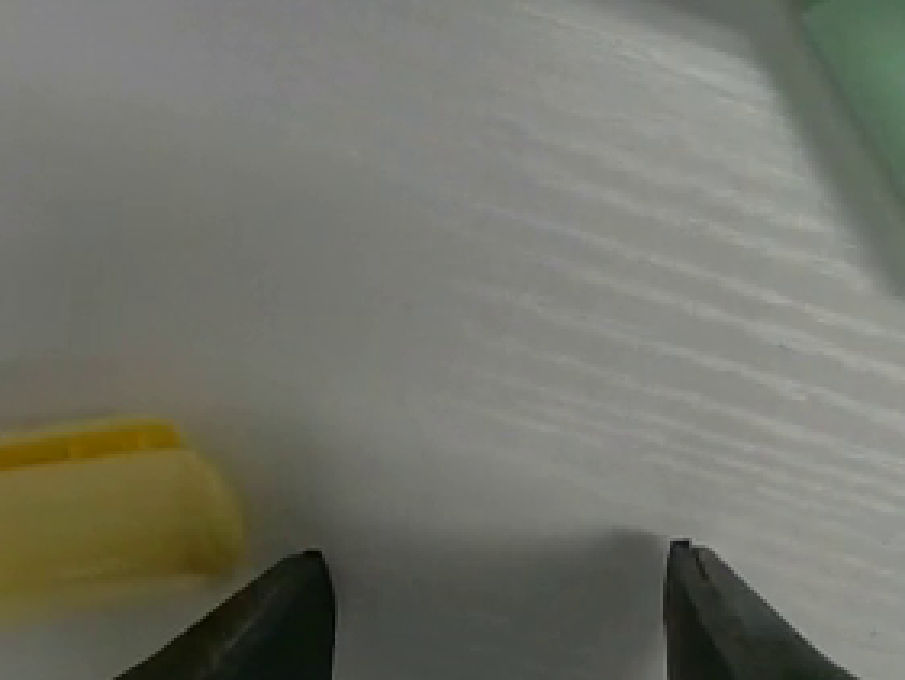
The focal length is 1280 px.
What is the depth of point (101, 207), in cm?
14.3
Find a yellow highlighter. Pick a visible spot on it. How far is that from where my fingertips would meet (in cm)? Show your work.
Where the fingertips would meet: at (495, 580), depth: about 14.9 cm
Yellow highlighter: at (8, 526), depth: about 14.1 cm
Forward = object depth - fingertip depth = 14.1 - 14.9 = -0.8 cm
Right of the fingertips: about -5.4 cm
Down from the fingertips: about -0.7 cm
Total distance = sqrt(forward^2 + right^2 + down^2) = sqrt((-0.8)^2 + (-5.4)^2 + (-0.7)^2) = 5.5 cm
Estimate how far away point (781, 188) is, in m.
0.15
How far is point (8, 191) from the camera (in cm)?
14.2
